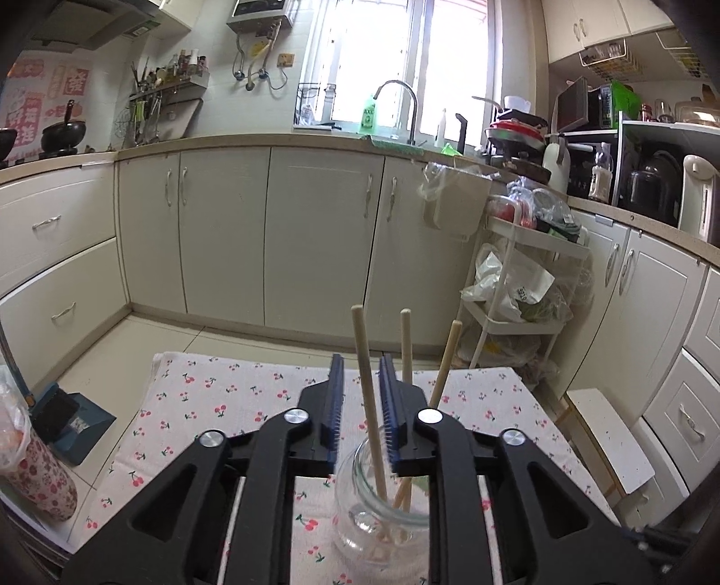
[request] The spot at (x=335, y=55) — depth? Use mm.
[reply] The spot at (x=335, y=55) sits about 1133 millimetres away.
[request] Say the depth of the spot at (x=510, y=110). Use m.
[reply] About 0.944 metres from the camera.
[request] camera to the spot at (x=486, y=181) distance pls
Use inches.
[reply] It's about 27.5 inches away.
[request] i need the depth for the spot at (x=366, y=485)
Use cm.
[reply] I'd say 10.8 centimetres.
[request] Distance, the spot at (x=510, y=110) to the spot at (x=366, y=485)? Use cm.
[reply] Looks like 144.8 centimetres.
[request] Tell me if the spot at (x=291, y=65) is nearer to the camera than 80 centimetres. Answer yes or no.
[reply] no
